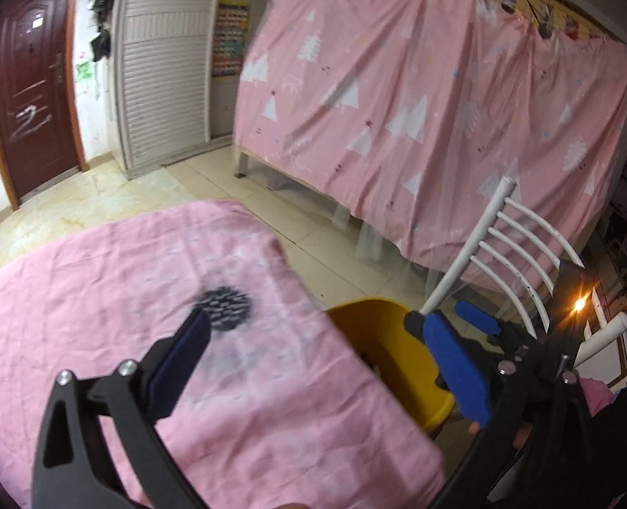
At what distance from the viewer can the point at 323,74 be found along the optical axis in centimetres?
108.7

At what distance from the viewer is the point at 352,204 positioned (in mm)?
1242

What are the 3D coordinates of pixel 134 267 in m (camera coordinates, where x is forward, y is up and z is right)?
(0.227, -0.016, -0.186)

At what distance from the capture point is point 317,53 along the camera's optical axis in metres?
1.050

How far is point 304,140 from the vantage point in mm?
1298

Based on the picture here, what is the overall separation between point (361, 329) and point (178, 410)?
1.116ft

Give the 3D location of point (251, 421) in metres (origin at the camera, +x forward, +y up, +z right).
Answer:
(0.151, -0.116, -0.043)

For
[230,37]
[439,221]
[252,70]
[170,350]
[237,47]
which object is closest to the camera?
[170,350]

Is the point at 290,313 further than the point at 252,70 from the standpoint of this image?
No

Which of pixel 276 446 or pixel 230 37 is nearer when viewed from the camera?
pixel 276 446

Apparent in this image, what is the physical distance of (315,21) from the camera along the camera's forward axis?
96.5cm

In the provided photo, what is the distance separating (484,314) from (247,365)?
22.8 cm

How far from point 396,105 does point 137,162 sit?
1.803m

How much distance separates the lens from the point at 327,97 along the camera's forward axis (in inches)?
44.38

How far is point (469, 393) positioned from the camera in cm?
6.6

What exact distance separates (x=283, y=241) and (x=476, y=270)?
97.5 cm

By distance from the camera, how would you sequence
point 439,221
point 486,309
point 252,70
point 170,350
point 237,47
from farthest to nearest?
point 237,47 → point 252,70 → point 486,309 → point 439,221 → point 170,350

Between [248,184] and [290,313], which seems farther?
[248,184]

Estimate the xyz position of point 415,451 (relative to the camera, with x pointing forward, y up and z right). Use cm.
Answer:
(15.1, -15.6, 7.9)

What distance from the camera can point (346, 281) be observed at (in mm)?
1282

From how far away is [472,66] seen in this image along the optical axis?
0.718 meters

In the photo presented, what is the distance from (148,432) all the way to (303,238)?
1411mm

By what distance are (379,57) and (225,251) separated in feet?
3.841
